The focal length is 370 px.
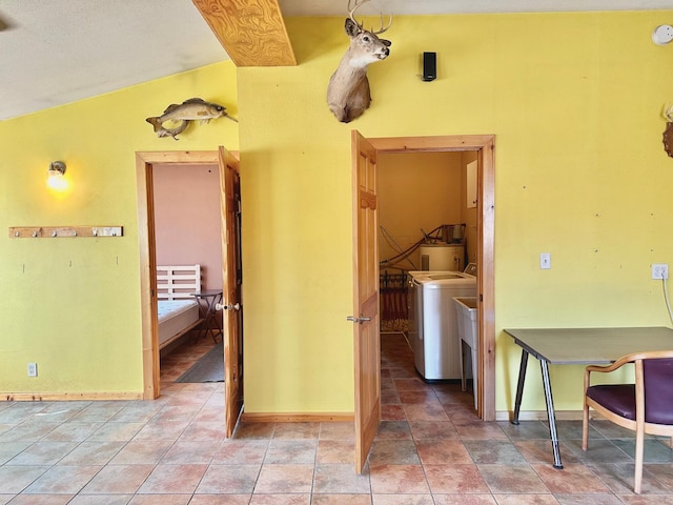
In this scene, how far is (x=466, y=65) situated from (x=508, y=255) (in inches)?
55.8

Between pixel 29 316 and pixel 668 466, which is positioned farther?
pixel 29 316

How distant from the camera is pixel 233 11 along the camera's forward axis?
6.70 feet

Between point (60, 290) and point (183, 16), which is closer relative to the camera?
point (183, 16)

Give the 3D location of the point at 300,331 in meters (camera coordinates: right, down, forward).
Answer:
(-0.28, 0.60, 2.86)

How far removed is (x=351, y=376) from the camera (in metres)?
2.87

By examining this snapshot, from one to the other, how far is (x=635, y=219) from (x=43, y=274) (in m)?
4.76

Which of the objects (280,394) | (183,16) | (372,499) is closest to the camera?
(372,499)

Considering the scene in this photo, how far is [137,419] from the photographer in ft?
9.61

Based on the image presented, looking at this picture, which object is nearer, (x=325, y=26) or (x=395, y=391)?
(x=325, y=26)

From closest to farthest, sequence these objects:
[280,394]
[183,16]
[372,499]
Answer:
[372,499]
[183,16]
[280,394]

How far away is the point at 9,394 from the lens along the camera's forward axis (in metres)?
3.28

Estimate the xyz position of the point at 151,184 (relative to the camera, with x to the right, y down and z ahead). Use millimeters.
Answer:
(-1624, -597, 3301)

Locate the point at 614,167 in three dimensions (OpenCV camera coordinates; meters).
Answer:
(2.03, -0.62, 2.73)

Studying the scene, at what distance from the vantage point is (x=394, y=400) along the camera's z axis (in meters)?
3.21

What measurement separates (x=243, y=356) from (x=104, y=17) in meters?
2.42

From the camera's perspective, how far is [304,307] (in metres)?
2.85

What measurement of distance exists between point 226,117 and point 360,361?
2272mm

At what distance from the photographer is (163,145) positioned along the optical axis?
3.17 m

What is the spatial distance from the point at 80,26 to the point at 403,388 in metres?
3.62

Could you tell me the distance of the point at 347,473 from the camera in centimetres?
220

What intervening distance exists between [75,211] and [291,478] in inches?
110

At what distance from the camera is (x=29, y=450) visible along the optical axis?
248 cm
